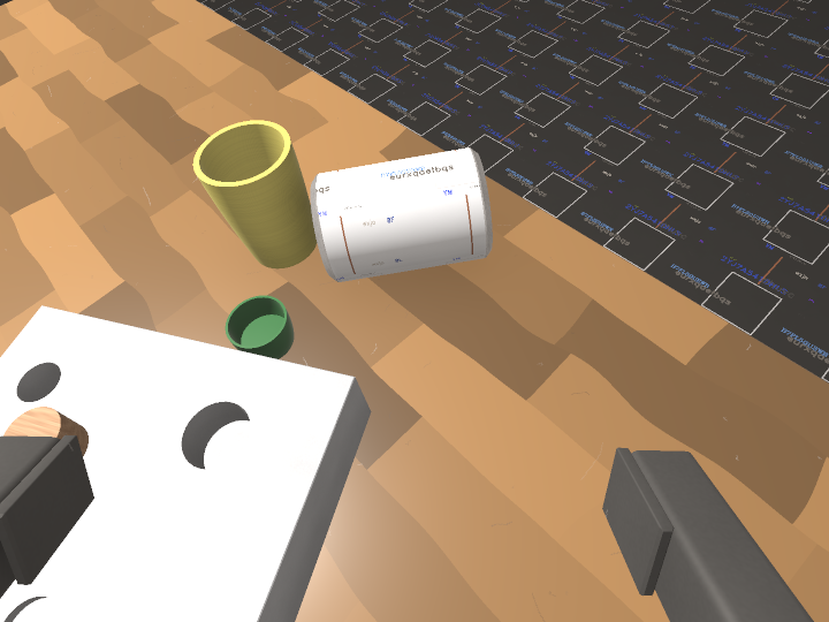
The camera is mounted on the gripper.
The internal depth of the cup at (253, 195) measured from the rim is 8.6cm.
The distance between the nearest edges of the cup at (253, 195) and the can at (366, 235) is 0.9cm.
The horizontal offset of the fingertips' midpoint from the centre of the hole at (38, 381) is 24.7cm.
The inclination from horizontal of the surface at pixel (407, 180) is 9°.
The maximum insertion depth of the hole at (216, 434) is 2.6cm.
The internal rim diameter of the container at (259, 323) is 3.7cm.
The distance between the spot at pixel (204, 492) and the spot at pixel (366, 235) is 16.8cm.
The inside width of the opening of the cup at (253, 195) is 5.6cm.
